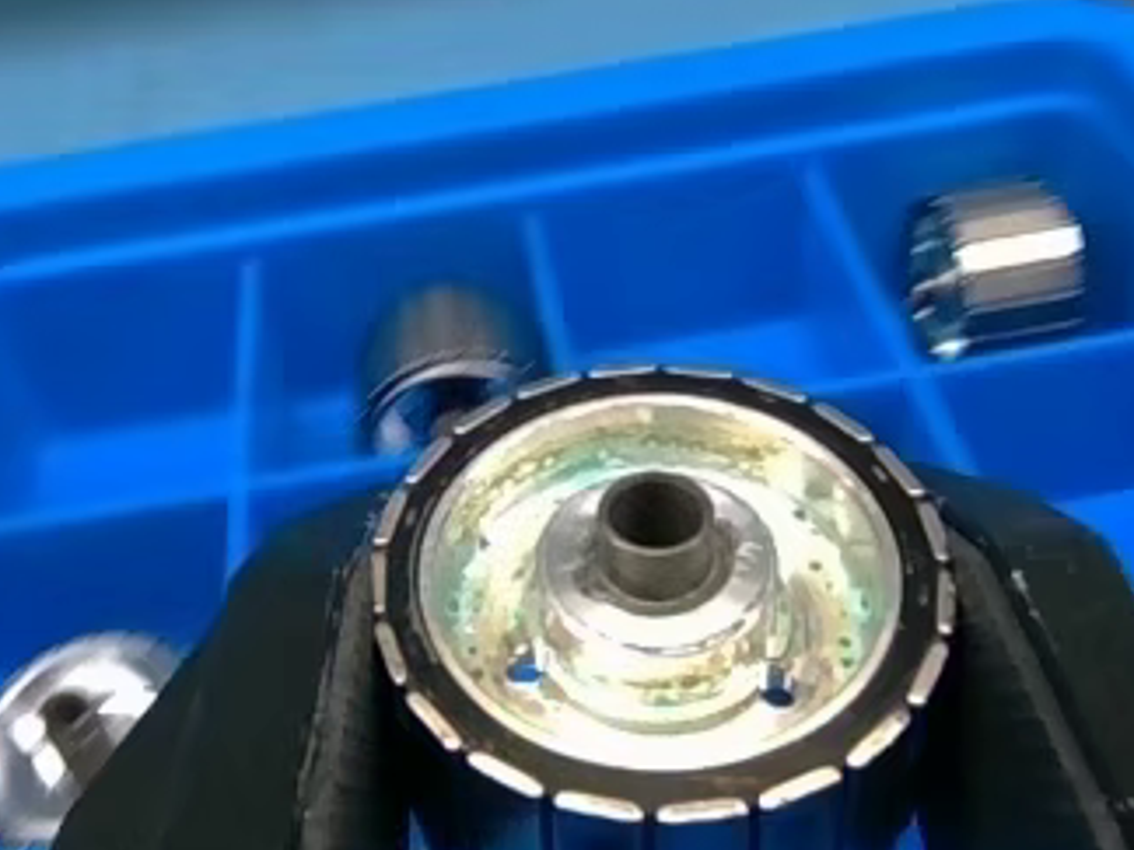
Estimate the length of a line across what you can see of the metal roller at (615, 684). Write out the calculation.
Real size ≈ 3.4 cm
Endpoints: (412, 736), (955, 599)
Size in the image = √((955 - 412)² + (736 - 599)²) = 560 px
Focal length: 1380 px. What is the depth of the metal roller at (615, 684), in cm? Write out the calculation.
Distance = focal length · real size / size in the image = 1380 · 3.4 / 560 = 8.4 cm
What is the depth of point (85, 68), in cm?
37.3
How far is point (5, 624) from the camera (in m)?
0.21
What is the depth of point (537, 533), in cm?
9.3
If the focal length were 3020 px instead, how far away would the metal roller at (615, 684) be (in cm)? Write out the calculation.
Distance = focal length · real size / size in the image = 3020 · 3.4 / 560 = 18.3 cm
